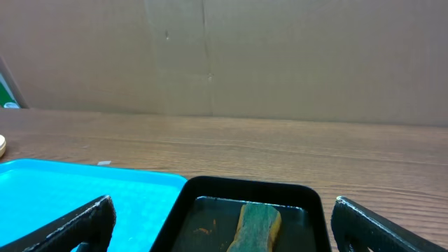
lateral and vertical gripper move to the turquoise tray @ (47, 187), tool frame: 31.1 centimetres to the left, then 19.5 centimetres down
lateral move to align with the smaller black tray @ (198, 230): 3.2 centimetres to the left
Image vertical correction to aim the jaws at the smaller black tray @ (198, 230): down
